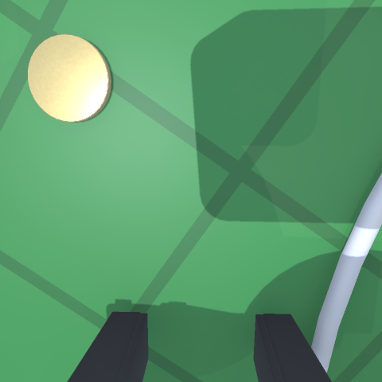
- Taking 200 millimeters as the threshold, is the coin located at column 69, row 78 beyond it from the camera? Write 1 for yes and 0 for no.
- 0
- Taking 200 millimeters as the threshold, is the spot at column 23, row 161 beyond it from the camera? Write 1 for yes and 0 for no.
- 0
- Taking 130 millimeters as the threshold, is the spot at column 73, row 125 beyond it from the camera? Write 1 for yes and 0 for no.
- 0
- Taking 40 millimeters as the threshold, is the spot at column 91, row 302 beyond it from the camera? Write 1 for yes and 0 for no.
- 1
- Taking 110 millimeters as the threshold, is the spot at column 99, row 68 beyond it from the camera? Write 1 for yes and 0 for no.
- 0
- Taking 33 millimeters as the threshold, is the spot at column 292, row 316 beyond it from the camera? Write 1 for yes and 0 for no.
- 1
